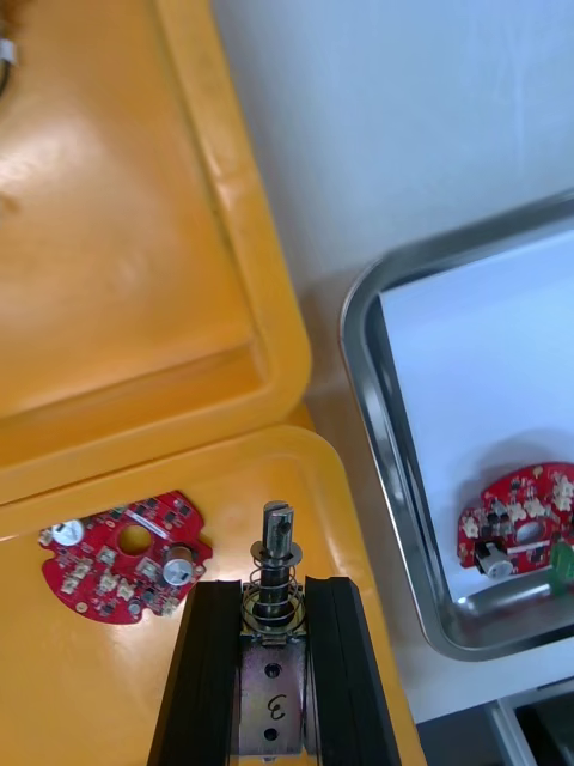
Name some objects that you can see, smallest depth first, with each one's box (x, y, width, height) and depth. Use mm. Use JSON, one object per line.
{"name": "orange plastic tray", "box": [0, 0, 310, 504], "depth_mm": 239}
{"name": "white paper sheet", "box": [381, 232, 193, 368], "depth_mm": 256}
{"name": "red circuit board", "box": [39, 492, 173, 133], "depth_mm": 265}
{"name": "red circuit board", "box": [458, 463, 116, 111], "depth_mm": 274}
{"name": "silver metal tray", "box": [341, 192, 233, 469], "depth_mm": 294}
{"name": "orange plastic tray", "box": [0, 426, 425, 340], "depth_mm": 303}

